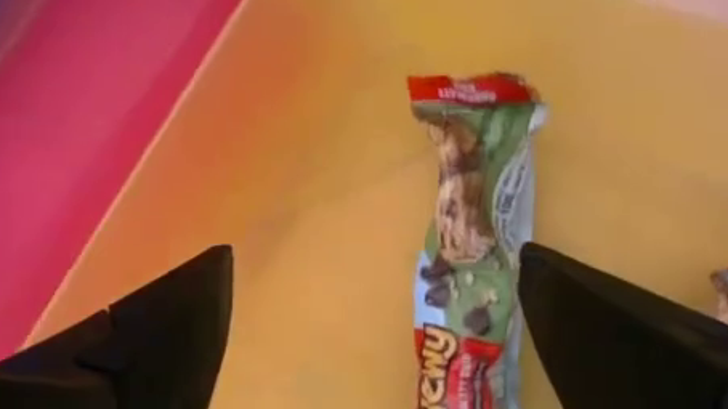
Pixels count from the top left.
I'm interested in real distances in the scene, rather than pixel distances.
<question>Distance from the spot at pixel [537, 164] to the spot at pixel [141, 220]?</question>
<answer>170 millimetres.</answer>
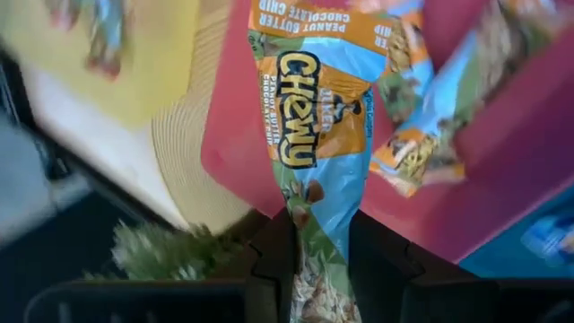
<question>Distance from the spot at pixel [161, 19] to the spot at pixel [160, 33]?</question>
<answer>12 millimetres.</answer>
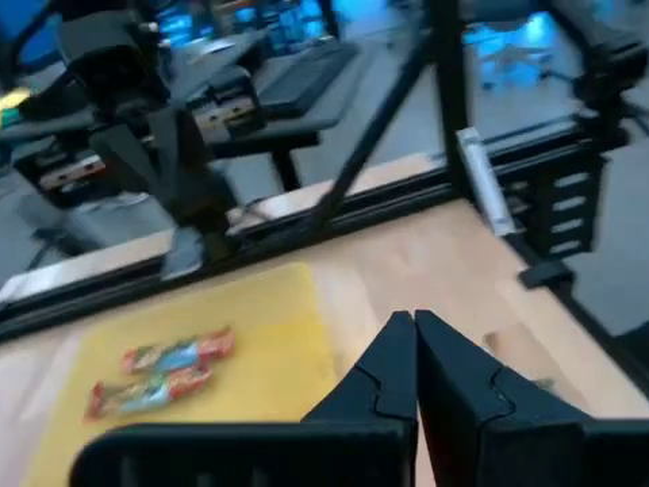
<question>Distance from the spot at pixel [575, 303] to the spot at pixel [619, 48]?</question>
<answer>375 millimetres.</answer>
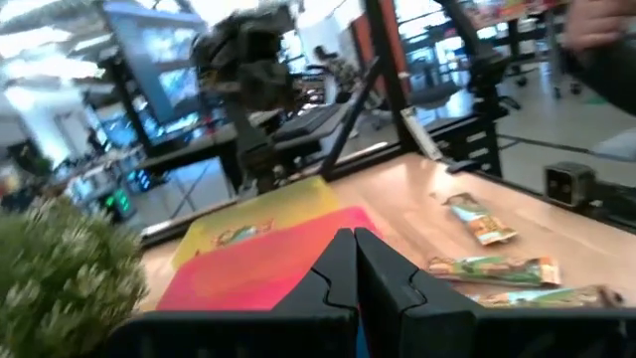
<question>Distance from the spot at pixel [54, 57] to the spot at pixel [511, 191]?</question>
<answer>5268 millimetres.</answer>
